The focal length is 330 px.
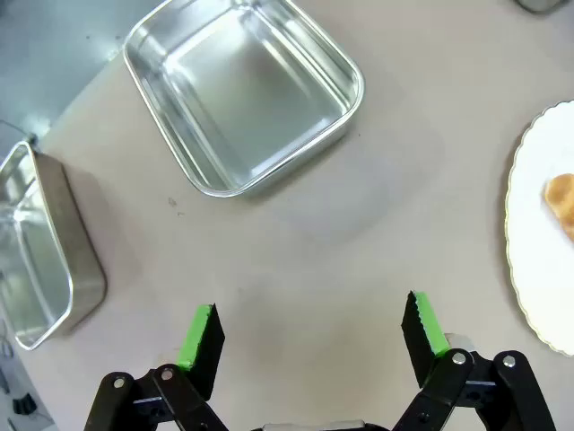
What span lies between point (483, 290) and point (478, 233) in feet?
0.142

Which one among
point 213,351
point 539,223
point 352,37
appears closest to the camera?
point 213,351

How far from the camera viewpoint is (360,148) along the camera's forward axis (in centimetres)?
23.6

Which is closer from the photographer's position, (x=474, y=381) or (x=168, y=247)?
(x=474, y=381)

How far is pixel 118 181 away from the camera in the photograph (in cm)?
27.1

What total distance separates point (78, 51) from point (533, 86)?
210.7 centimetres

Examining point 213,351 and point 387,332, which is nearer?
point 213,351

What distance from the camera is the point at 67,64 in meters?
1.465

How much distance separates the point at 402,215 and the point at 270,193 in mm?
100

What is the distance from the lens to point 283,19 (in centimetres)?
24.0

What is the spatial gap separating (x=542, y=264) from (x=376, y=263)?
0.446 ft

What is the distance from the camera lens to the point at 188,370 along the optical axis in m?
0.098

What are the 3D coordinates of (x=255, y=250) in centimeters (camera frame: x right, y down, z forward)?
(-2.4, 2.2, 24.4)

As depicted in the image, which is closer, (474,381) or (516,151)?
(474,381)

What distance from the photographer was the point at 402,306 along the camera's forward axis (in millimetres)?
222

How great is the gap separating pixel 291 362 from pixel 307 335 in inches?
0.99

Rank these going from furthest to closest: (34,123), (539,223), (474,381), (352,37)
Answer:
(34,123)
(352,37)
(539,223)
(474,381)

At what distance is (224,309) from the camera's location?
24.5cm

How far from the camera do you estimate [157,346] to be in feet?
0.830

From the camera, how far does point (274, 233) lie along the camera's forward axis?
0.242 meters

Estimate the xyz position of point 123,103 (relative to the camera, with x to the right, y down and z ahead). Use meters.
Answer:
(-0.161, -0.114, 0.278)

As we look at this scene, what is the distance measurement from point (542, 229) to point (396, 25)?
208mm

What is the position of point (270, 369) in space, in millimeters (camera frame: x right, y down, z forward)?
(-13, 116, 235)
